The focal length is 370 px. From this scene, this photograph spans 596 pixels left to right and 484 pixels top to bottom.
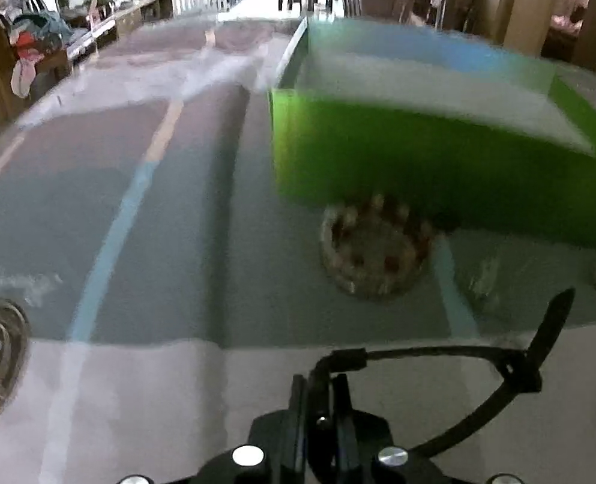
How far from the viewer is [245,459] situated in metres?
0.070

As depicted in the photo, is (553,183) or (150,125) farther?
(150,125)

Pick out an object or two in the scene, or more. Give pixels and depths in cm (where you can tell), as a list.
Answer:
- table (136,391): 15.1 cm
- black strap (524,373): 9.9 cm
- beaded bracelet (377,253)

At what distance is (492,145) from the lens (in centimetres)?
18.1

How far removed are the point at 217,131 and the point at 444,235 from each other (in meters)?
0.193

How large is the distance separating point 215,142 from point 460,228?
19.2 cm

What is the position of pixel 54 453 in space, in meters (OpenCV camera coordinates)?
(-0.118, 0.094, 0.125)

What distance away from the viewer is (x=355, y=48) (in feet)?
1.102

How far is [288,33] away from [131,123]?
30.8 cm

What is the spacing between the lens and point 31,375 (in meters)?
0.152

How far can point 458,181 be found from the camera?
20.3cm

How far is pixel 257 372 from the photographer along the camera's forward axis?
0.160 metres

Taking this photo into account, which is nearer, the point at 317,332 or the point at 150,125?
the point at 317,332

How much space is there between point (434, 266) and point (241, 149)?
169 mm

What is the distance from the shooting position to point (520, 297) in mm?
190

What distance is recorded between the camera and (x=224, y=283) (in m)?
0.195

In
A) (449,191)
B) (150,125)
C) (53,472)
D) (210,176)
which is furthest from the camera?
(150,125)

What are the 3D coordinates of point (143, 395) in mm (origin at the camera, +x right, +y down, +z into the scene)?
(-73, 68, 150)
